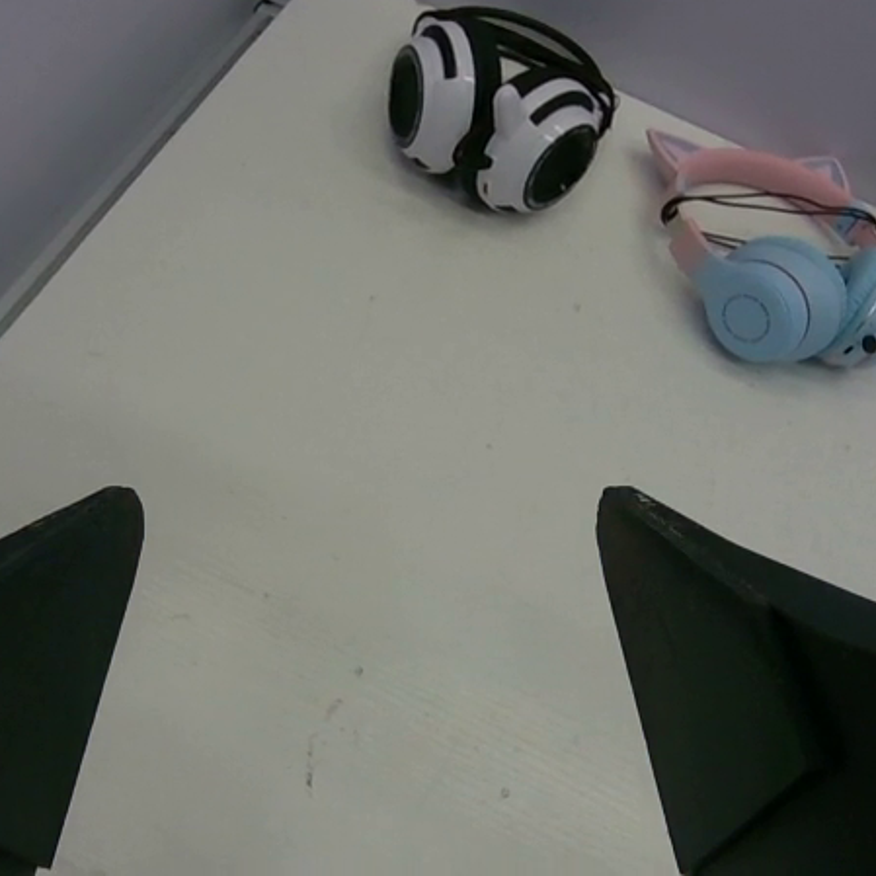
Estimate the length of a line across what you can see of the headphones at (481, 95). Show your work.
Physical size ~ 14.5 cm
Opposite edges: (401, 51), (592, 157)
Size in the image = sqrt((592 - 401)**2 + (157 - 51)**2) = 218 px
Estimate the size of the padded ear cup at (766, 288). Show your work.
Physical size ~ 8.2 cm
Opposite edges: (741, 249), (810, 355)
Size in the image = sqrt((810 - 741)**2 + (355 - 249)**2) = 126 px
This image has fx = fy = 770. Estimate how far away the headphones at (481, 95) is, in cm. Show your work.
Distance = focal length * physical size / size in the image = 770 * 14.5 / 218 = 51.2 cm
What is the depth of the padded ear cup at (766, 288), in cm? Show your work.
Distance = focal length * physical size / size in the image = 770 * 8.2 / 126 = 50.1 cm
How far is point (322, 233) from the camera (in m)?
0.514
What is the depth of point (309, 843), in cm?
35.0
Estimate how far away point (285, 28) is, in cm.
59.9
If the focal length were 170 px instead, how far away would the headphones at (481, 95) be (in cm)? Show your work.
Distance = focal length * physical size / size in the image = 170 * 14.5 / 218 = 11.3 cm
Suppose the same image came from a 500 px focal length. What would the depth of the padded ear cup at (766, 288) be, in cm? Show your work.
Distance = focal length * physical size / size in the image = 500 * 8.2 / 126 = 32.5 cm
